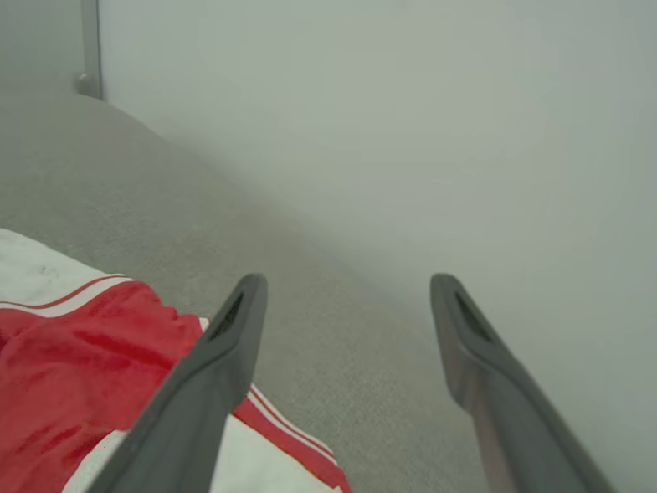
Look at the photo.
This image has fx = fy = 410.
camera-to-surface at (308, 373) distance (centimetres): 33
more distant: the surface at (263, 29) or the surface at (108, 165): surface at (263, 29)
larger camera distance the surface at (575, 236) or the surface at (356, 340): surface at (575, 236)
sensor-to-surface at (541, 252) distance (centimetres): 47
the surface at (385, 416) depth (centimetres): 32
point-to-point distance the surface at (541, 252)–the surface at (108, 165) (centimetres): 52
